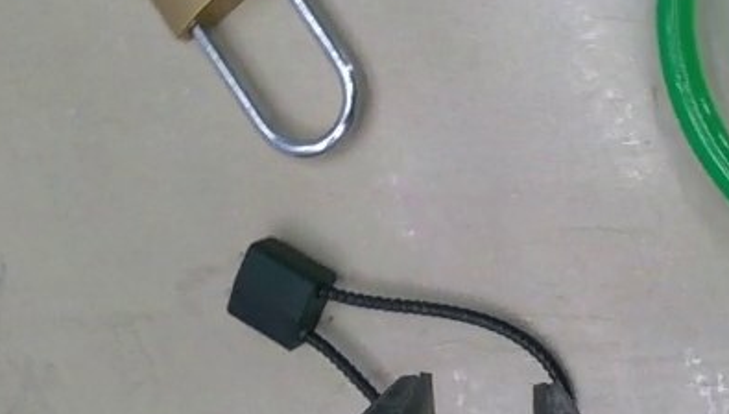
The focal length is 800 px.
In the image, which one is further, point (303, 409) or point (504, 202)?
point (303, 409)

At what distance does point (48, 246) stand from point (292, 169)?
126 millimetres

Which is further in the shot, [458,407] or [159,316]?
[159,316]

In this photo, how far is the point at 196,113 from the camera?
1.116 feet

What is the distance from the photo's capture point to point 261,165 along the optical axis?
32.9cm

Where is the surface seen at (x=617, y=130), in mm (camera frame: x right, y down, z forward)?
(87, -27, 266)

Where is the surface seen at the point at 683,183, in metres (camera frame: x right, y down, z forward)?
(0.108, -0.009, 0.257)

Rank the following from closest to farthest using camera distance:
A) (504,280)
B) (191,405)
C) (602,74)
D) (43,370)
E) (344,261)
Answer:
(602,74) < (504,280) < (344,261) < (191,405) < (43,370)

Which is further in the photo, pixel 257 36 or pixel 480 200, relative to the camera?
pixel 257 36

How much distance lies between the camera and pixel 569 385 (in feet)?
0.915

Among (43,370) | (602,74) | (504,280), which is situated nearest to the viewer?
(602,74)

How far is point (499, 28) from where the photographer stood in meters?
0.283

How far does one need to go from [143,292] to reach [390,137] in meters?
0.132

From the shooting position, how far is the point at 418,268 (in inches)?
11.91

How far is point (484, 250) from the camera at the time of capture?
29.0 cm

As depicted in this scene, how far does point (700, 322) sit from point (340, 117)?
150mm

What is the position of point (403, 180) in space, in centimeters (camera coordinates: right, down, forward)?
(1.5, -1.0, 30.3)

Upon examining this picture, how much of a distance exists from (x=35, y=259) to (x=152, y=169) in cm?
7.6

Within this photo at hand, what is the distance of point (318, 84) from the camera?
1.034 feet

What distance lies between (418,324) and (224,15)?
0.460 feet

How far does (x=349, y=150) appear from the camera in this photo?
0.312 metres

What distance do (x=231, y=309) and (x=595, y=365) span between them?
14.1cm

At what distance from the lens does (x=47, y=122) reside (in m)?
0.373
